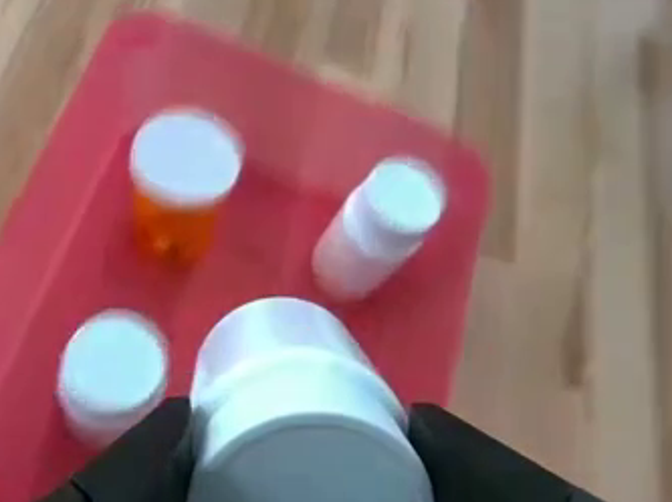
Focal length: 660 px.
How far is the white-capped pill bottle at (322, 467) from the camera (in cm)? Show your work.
True span ~ 3.3 cm
Edges: (195, 461), (427, 472)
Span in pixels = sqrt((427 - 195)**2 + (472 - 461)**2) = 232 px
Depth = focal length * true span / span in pixels = 660 * 3.3 / 232 = 9.4 cm
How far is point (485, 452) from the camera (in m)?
0.09
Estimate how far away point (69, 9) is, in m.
0.37
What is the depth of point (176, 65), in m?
0.29
